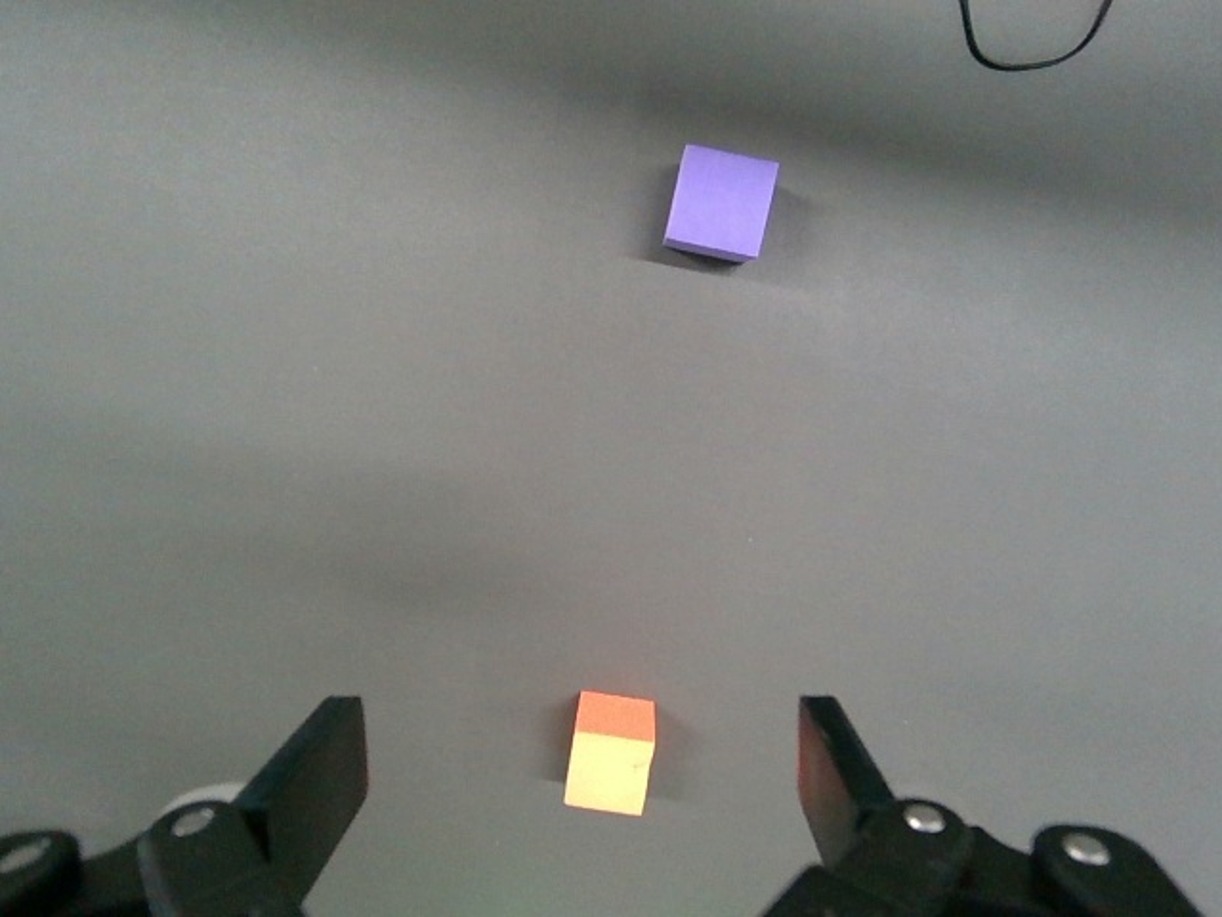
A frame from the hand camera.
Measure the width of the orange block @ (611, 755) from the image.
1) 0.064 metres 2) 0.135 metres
1) 0.064 metres
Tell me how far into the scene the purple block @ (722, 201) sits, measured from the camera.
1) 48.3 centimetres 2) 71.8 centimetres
1) 48.3 centimetres
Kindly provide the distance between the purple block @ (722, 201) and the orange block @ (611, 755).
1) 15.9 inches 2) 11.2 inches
1) 15.9 inches
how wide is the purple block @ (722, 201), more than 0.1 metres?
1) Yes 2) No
2) No
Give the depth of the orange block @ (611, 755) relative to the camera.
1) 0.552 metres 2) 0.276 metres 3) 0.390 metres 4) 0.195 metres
1) 0.552 metres
